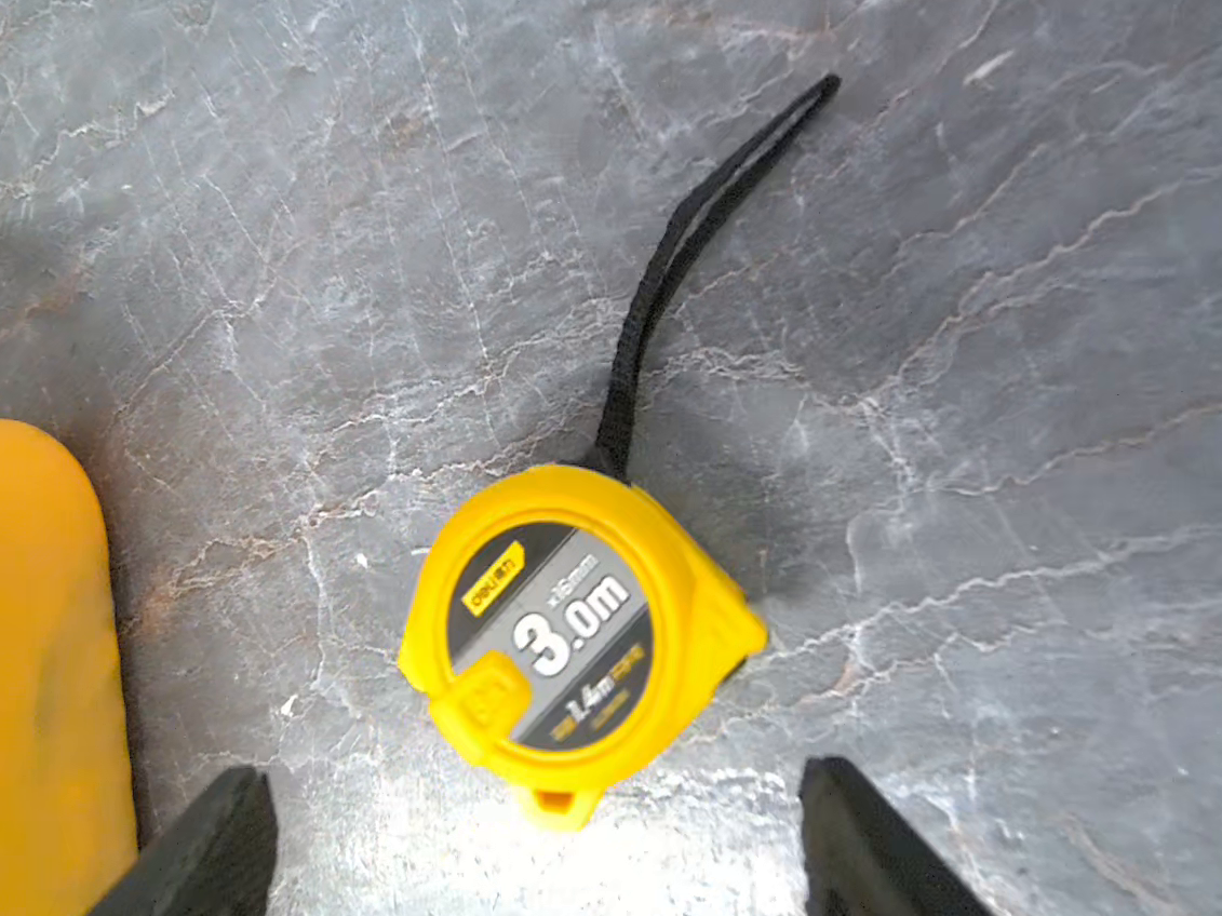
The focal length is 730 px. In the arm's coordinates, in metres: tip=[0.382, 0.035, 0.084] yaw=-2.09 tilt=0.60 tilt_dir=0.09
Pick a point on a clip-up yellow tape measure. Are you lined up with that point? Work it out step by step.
Clip-up yellow tape measure: at (577, 636)
Going straight down, the gripper lands at: (619, 706)
Offset right in the image ~ -0.008 m
Offset up in the image ~ 0.012 m
Image right, in the arm's axes = (cos(yaw), sin(yaw)) = (cos(-2.09), sin(-2.09)) = (-0.496, -0.868)
Image up, in the arm's axes = (-sin(yaw), cos(yaw)) = (0.868, -0.496)
Move = offset right * image right + offset up * image up = -0.008 * (-0.496, -0.868) + 0.012 * (0.868, -0.496) = (0.014, 0.001) m
New position = tip + move = (0.382, 0.035) + (0.014, 0.001) = (0.396, 0.036) m
Length of the move = sqrt(0.014**2 + 0.001**2) = 0.014 m
Lined up (within 0.02 m)? 0.014 < 0.02, so yes
